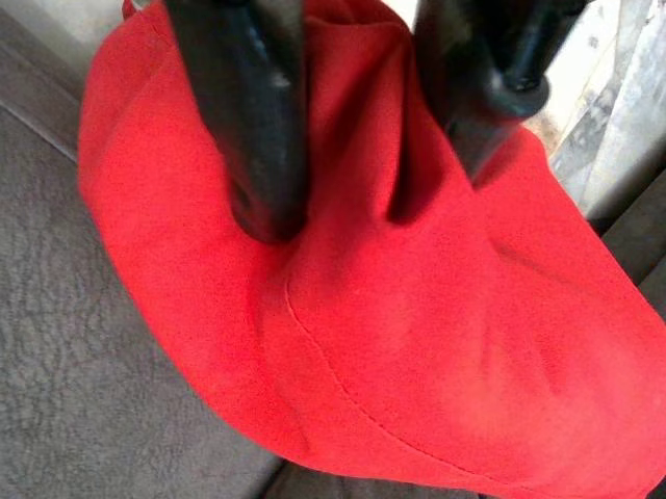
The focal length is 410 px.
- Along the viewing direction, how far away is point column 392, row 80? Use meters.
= 0.065
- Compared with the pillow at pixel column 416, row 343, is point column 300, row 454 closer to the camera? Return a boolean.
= false
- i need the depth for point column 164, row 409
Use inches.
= 5.9
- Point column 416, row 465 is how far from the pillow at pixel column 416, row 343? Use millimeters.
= 34
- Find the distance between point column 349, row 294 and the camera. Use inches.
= 2.6
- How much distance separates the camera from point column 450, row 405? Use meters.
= 0.077
